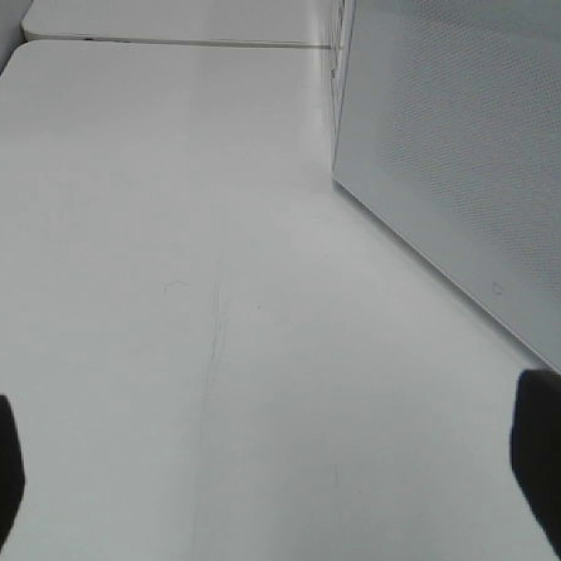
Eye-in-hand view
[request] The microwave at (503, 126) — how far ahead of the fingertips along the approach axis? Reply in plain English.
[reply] Roughly 10.5 inches ahead of the tips.
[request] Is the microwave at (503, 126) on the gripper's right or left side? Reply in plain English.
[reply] Right, as far as I can tell.
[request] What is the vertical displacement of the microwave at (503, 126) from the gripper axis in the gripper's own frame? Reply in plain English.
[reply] A correction of 0.9 inches up.
